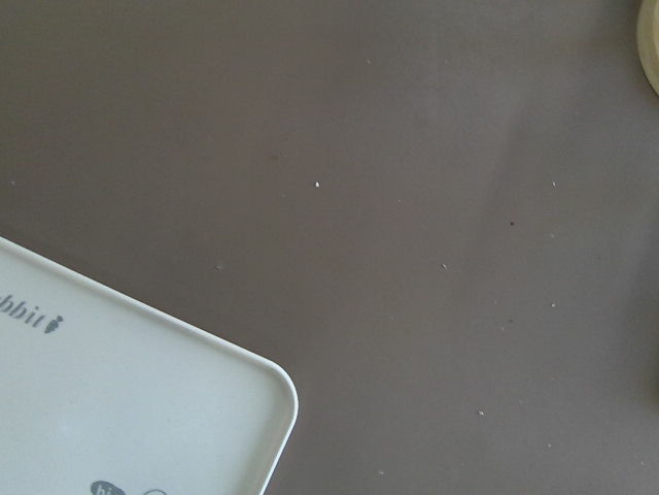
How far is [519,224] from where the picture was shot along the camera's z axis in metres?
0.353

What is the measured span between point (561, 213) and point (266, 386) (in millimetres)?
252

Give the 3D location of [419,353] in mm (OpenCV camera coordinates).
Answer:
(65, 79, 351)

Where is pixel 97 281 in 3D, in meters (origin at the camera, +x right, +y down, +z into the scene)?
(-0.176, 0.026, 0.358)

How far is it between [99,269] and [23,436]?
0.136 meters

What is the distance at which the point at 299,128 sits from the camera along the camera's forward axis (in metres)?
0.359

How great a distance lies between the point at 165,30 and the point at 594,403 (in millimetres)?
425

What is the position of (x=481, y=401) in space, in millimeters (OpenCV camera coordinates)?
(110, 114, 348)

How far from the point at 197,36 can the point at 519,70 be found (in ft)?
0.805

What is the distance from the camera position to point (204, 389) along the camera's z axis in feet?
1.153

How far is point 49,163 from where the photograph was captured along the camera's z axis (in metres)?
0.362

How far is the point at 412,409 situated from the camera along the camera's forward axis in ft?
1.146

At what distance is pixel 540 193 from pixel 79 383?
0.370 meters

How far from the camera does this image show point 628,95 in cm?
35.4

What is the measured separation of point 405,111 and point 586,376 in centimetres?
23.6

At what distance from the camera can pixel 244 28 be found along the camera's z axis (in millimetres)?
363

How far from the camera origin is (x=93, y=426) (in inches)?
13.88

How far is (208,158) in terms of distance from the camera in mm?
360
